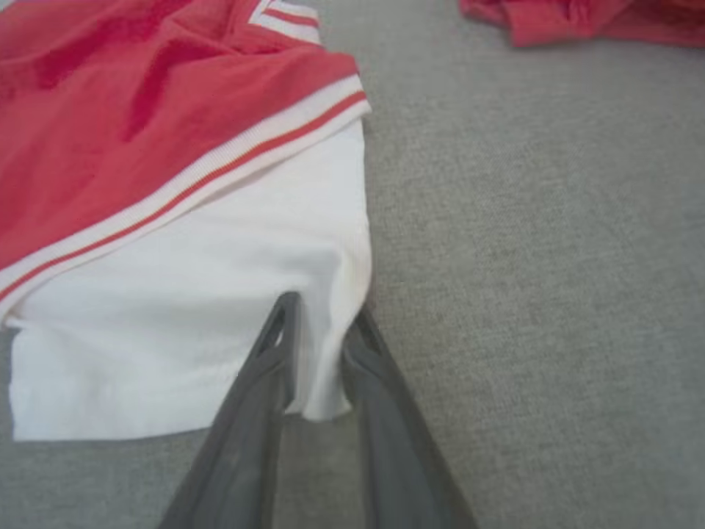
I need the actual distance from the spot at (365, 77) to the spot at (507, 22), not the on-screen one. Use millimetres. 73 mm
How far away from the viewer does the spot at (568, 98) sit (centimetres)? 14.4 cm
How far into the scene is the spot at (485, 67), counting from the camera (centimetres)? 16.0 cm
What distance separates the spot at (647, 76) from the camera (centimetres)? 14.6 cm
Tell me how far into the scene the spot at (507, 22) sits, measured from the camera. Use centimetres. 17.7 cm
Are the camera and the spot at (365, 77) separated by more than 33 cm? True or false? false
